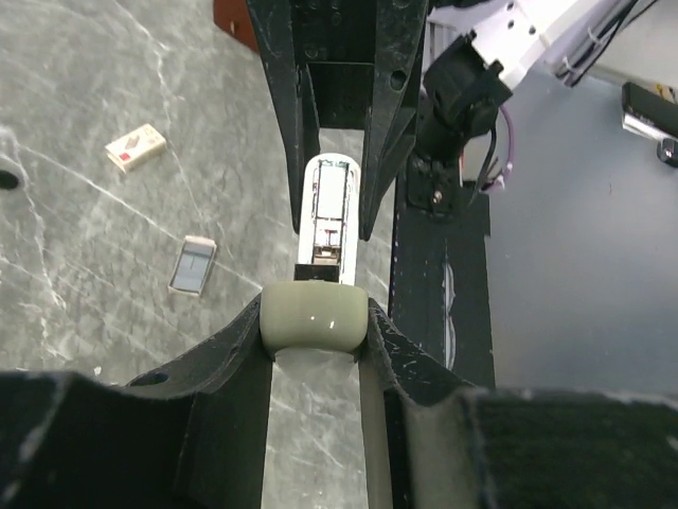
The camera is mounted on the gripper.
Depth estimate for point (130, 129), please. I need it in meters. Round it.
0.47

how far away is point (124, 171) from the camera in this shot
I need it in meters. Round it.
0.44

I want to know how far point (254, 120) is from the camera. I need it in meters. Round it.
0.51

